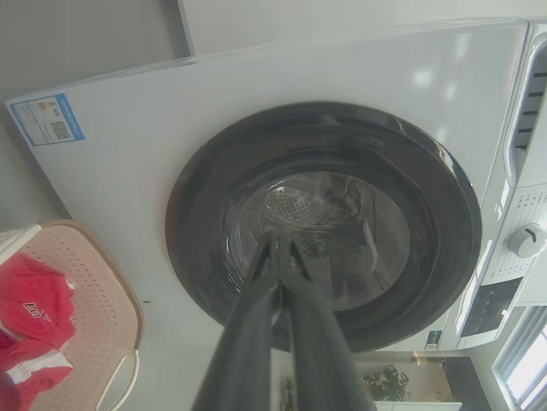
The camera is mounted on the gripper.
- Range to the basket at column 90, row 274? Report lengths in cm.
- ~45.0 cm
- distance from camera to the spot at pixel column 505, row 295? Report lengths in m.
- ~0.471 m
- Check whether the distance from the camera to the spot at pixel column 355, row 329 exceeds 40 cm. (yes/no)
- yes
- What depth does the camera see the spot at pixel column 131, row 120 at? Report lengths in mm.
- ~396 mm
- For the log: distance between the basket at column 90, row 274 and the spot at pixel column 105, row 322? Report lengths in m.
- ~0.115 m
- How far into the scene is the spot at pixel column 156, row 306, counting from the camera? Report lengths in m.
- ~0.582 m
